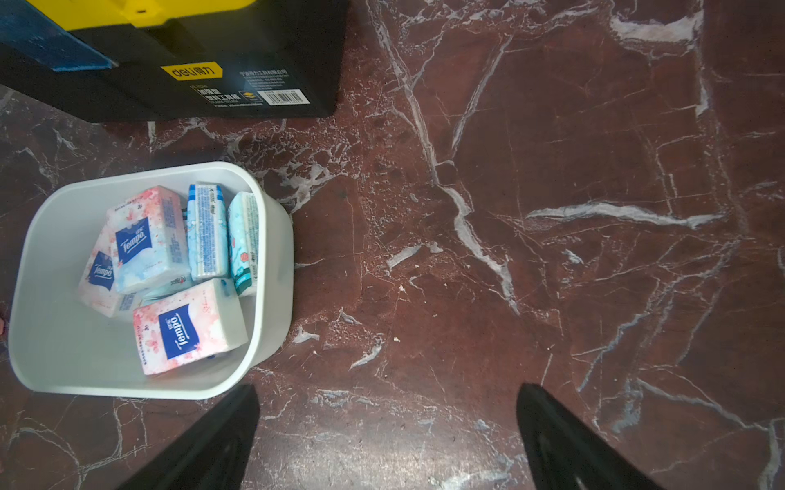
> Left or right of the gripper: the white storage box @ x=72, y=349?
Left
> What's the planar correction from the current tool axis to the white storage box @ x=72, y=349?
Left: 29.8cm, down: 11.5cm
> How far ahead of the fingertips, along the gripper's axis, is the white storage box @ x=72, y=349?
12.5cm
